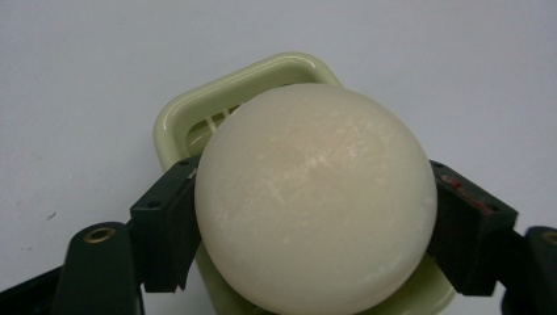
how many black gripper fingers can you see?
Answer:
There are two black gripper fingers.
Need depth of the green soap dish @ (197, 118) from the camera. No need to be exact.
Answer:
about 133 millimeters
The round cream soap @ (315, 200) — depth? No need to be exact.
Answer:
about 68 millimeters
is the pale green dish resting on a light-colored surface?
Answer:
Yes, it is.
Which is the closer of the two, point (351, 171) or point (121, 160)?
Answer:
point (351, 171)
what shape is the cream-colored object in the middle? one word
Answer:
Round
